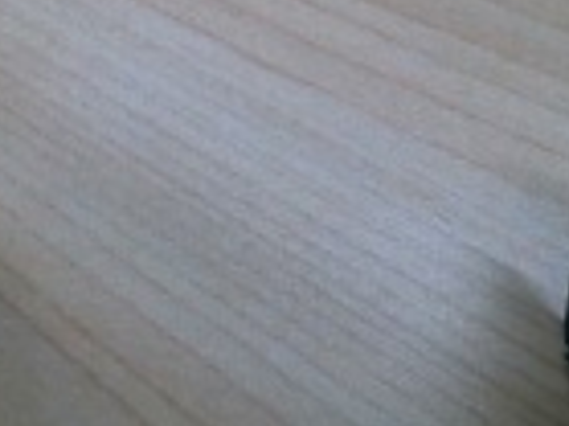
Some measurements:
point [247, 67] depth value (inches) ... 4.7
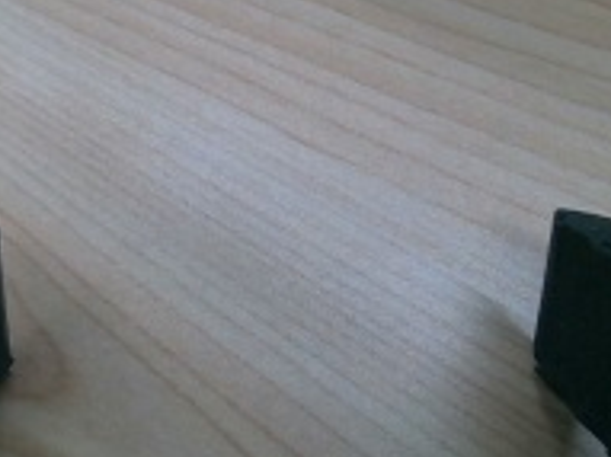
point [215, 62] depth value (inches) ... 5.0
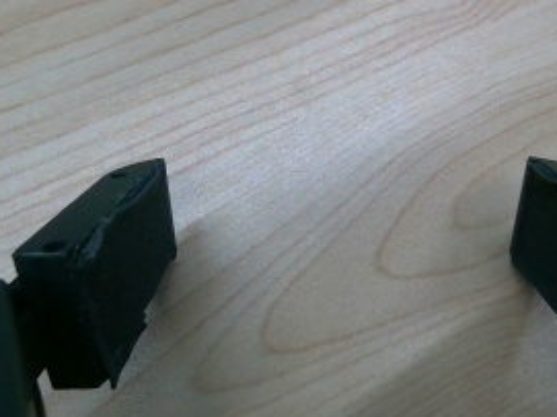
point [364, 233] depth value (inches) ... 4.1
